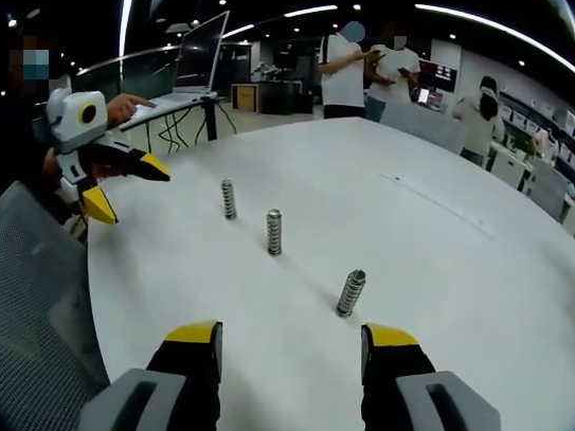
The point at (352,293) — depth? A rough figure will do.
17 centimeters
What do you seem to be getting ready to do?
Pick up or arrange metal springs
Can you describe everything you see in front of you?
A white table has three silver coiled metal springs standing on it, with the black, grey and yellow jaws of your gripper in the foreground. Another gripper with yellow tips is at the left, near a person's hands and a monitor. Behind the table, several people stand in a room with desks, chairs and ceiling lights.
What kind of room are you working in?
An office or lab
